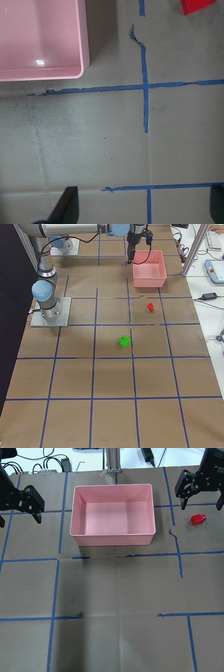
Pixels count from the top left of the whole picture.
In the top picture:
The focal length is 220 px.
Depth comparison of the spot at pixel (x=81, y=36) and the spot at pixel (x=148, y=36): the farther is the spot at pixel (x=148, y=36).
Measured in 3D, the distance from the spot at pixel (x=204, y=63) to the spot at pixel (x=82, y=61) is 9.6 inches.
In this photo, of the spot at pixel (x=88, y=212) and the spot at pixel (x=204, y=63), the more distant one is the spot at pixel (x=88, y=212).
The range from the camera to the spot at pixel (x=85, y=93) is 18.1 inches.
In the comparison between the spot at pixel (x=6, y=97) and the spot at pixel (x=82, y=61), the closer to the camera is the spot at pixel (x=82, y=61).
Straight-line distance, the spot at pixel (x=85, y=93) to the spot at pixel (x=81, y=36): 5.3 inches.
